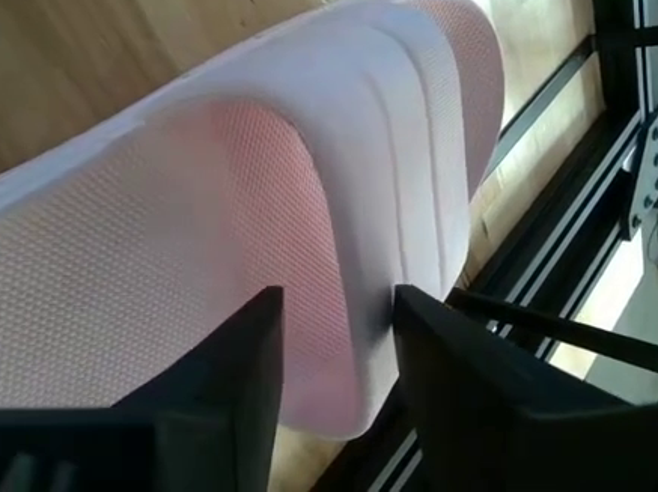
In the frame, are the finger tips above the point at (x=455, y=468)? yes
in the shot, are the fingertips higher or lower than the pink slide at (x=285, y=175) lower
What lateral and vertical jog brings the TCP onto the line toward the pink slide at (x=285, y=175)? left by 1.5 centimetres, up by 2.0 centimetres
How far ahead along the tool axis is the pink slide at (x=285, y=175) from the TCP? roughly 3.6 centimetres
